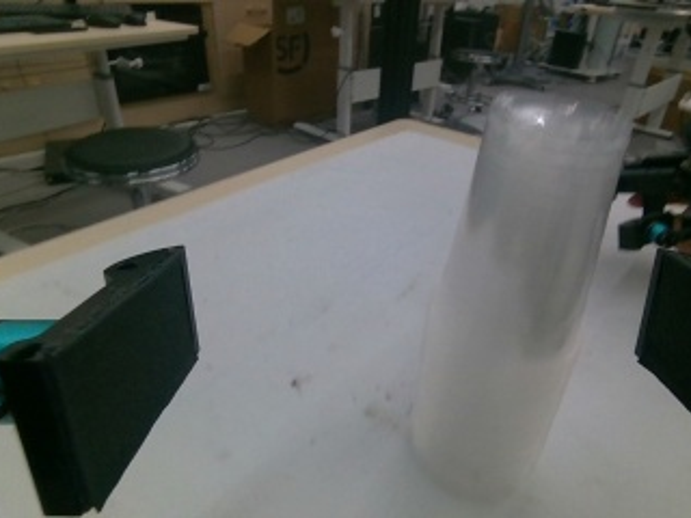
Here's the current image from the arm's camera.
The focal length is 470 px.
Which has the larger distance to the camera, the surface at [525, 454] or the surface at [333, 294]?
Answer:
surface at [333, 294]
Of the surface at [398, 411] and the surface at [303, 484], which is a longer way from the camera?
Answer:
surface at [398, 411]
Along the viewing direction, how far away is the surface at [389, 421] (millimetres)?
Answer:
265
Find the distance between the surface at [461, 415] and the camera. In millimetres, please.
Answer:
210
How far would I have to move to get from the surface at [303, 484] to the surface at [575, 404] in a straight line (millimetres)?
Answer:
174
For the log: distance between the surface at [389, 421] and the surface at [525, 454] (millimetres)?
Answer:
77
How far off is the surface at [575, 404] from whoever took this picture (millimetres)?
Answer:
283
